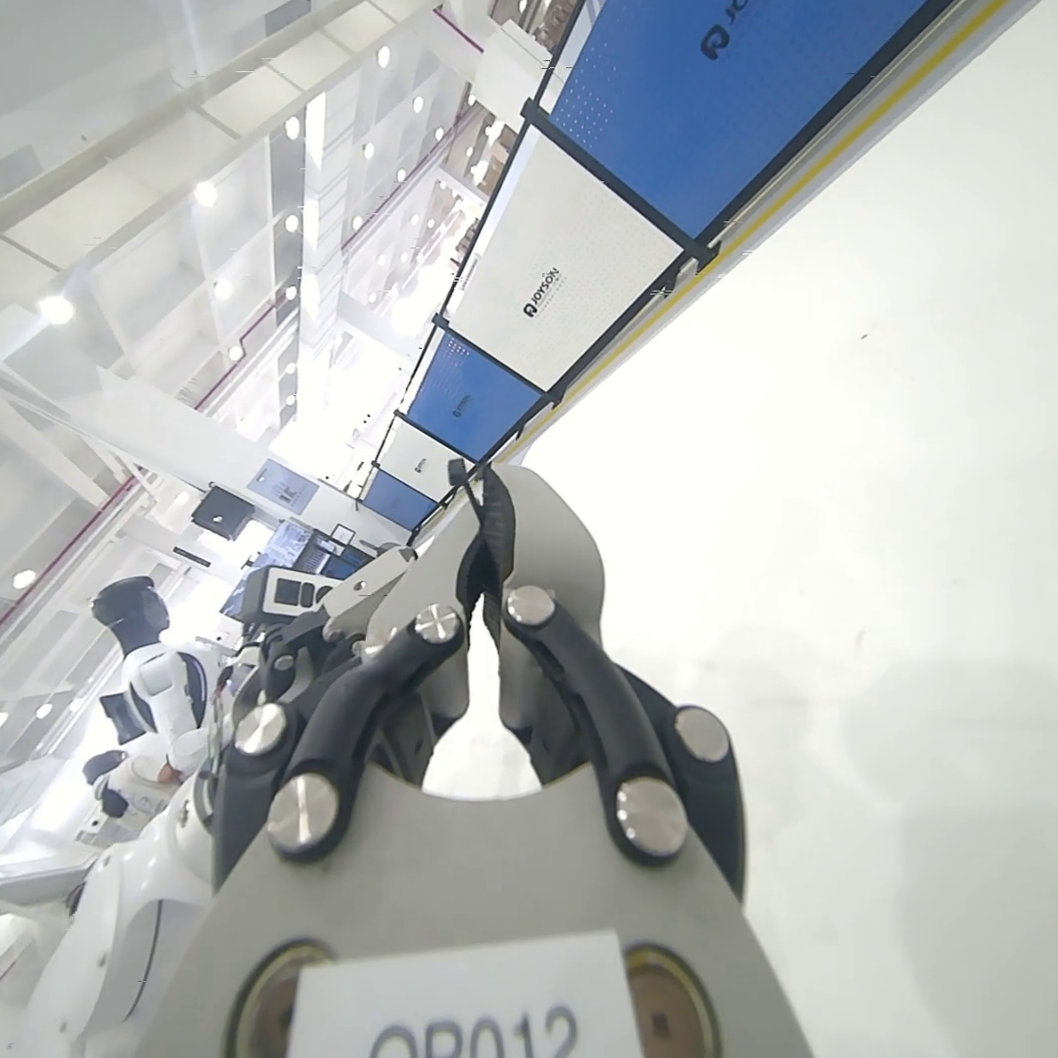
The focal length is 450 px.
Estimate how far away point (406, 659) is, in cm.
8.0
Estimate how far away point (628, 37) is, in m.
1.222
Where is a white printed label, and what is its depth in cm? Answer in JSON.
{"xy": [554, 997], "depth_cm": 4.3}
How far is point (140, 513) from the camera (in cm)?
448.6
